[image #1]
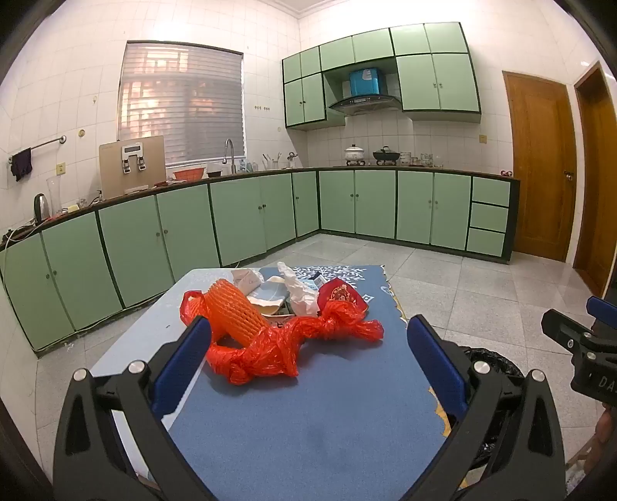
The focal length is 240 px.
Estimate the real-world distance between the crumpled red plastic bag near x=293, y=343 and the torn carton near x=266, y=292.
13.3 cm

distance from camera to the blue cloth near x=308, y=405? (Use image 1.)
25.2 cm

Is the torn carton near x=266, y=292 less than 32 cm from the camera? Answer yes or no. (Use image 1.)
no

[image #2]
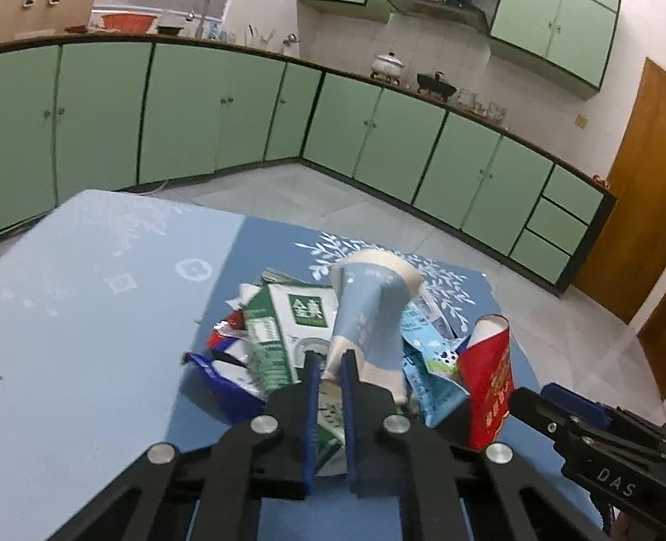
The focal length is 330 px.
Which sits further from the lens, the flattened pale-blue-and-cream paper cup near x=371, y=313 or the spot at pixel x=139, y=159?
the spot at pixel x=139, y=159

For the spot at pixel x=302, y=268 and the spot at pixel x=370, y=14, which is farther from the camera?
the spot at pixel x=370, y=14

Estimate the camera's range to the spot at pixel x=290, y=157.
240.0 cm

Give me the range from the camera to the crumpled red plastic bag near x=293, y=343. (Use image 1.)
30.4 cm

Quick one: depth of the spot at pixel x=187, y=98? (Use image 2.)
135.3 cm

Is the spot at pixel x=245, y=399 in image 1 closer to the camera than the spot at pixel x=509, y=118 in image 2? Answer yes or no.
yes

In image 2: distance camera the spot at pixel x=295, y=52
243.5 cm

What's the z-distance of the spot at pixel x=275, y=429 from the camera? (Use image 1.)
21.7 cm

